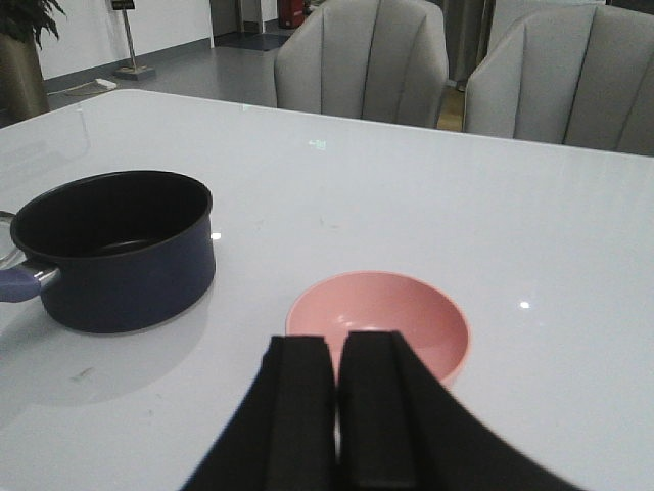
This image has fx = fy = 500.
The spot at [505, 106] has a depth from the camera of 1193mm.
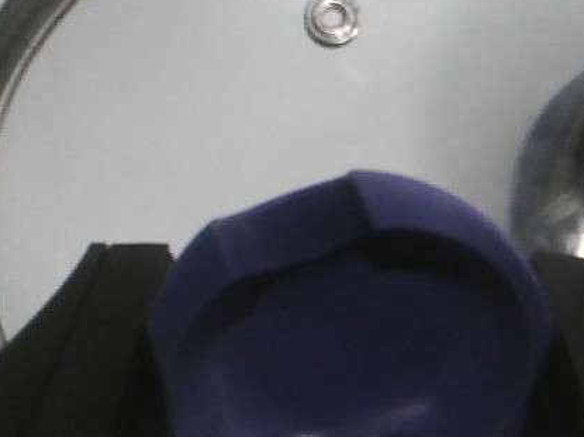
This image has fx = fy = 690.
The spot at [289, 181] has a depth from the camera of 333mm.
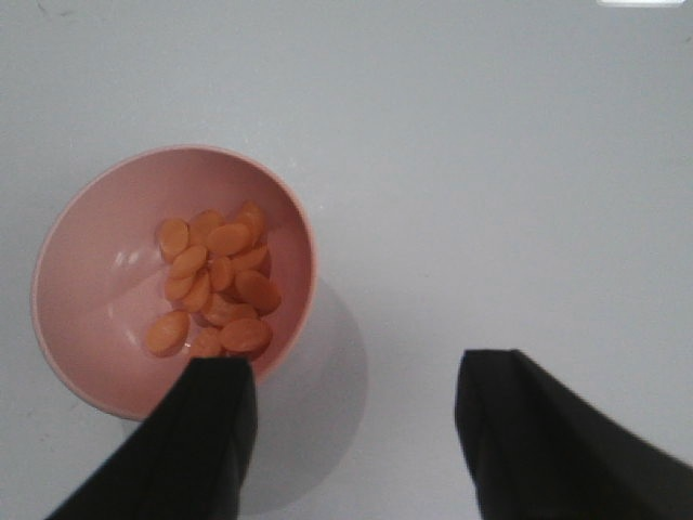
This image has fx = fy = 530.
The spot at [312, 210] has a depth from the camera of 327mm.
